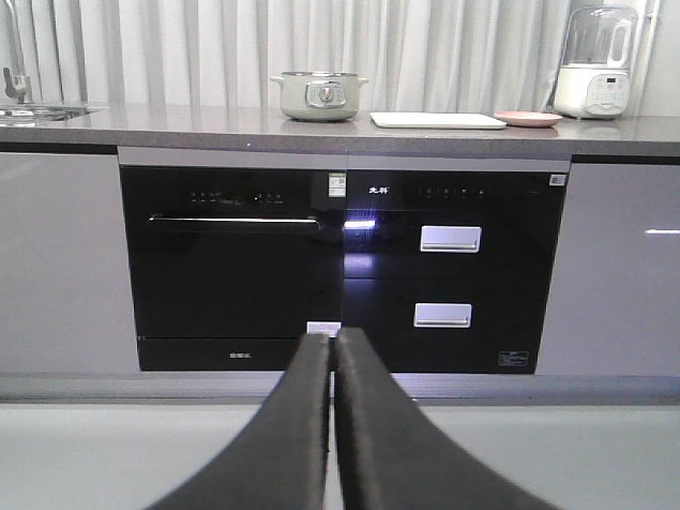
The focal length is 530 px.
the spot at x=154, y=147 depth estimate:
1.33 m
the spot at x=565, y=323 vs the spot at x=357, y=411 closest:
The spot at x=357, y=411
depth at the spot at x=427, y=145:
1.36 m
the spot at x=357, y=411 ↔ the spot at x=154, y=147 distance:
1.37 m
